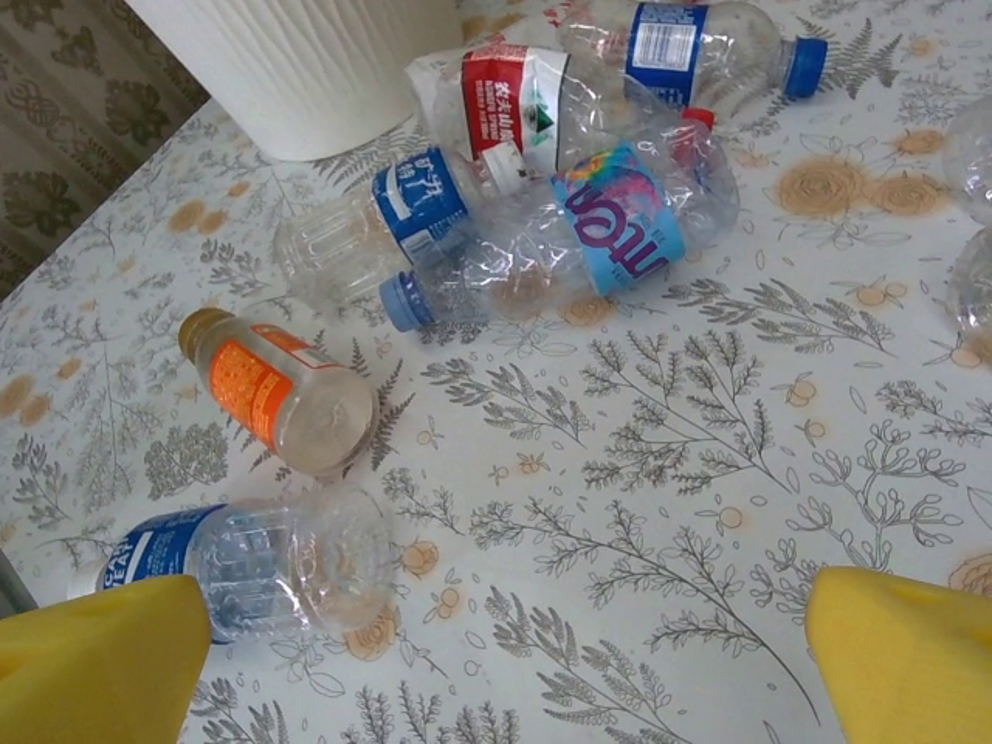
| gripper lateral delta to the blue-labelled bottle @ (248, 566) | 0.106 meters left |
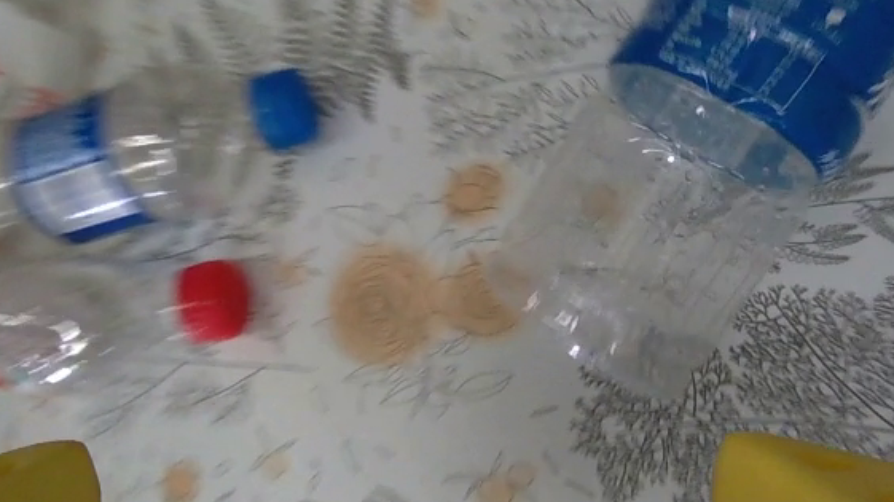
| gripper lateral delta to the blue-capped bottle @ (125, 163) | 0.101 meters left |
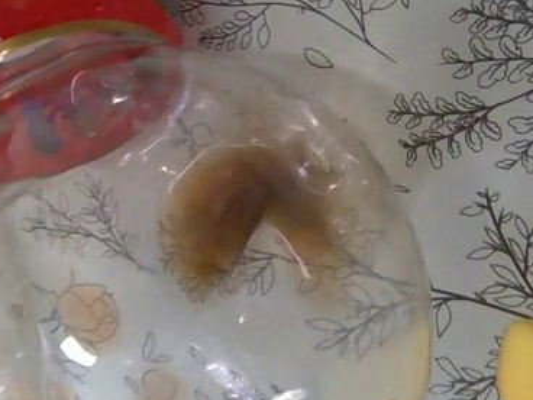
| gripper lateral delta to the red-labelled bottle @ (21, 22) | 0.033 meters left |
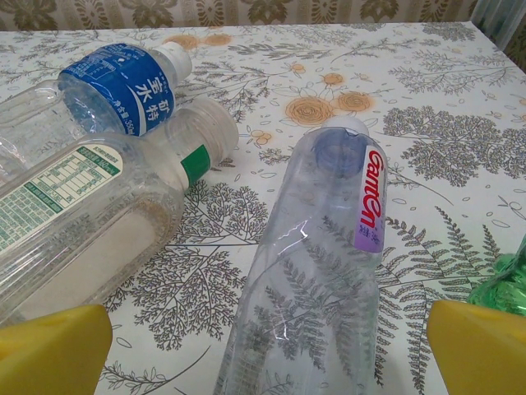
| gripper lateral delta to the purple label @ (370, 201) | 0.047 meters right |
